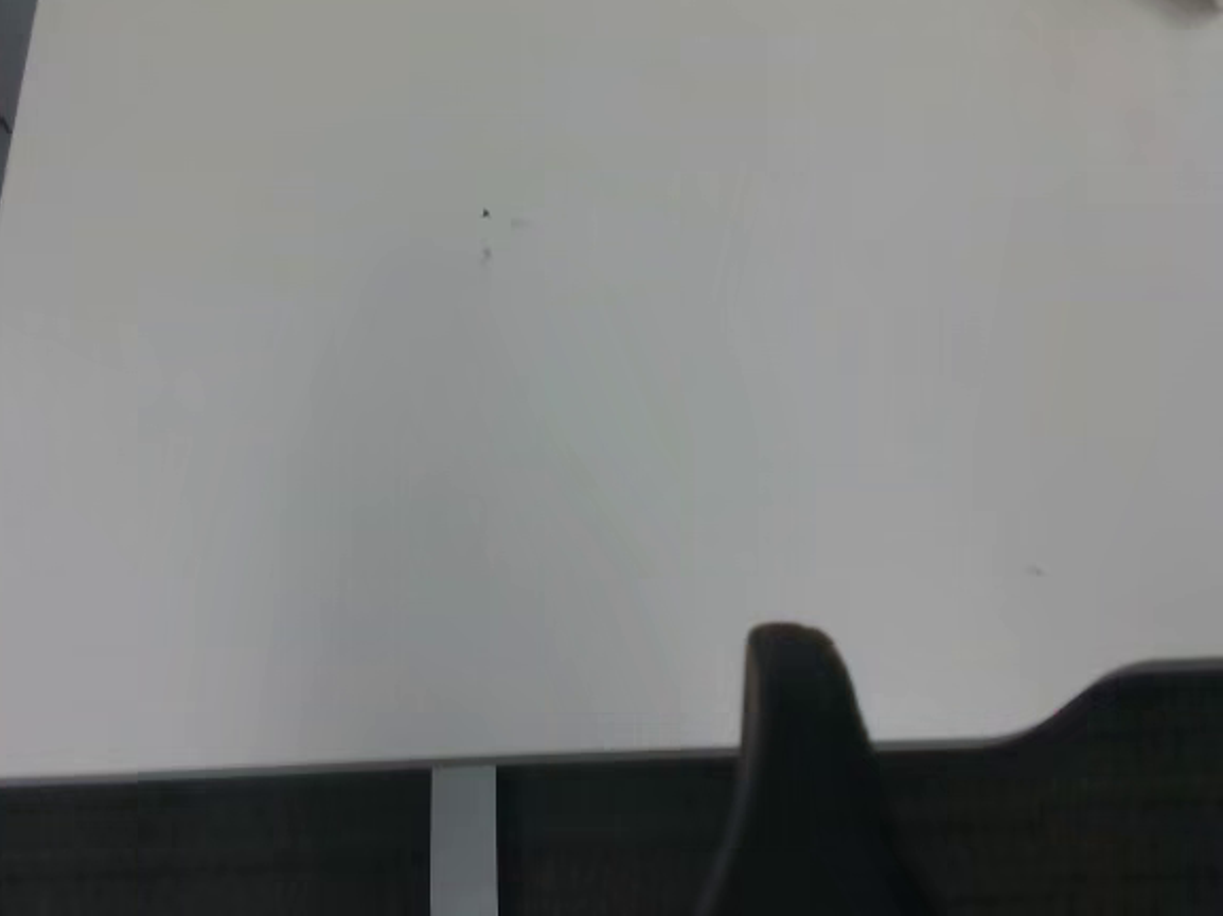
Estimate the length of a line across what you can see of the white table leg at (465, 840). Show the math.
True span ≈ 6.0 cm
Endpoints: (431, 840), (494, 840)
Span in the image = 494 − 431 = 63 px
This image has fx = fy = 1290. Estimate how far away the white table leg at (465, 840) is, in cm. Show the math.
Depth = focal length × true span / span in the image = 1290 × 6.0 / 63 = 122.9 cm
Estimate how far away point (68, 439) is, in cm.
56.4
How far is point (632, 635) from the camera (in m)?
0.512
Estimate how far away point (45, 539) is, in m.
0.546
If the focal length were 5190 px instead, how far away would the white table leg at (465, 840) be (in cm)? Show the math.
Depth = focal length × true span / span in the image = 5190 × 6.0 / 63 = 494.3 cm
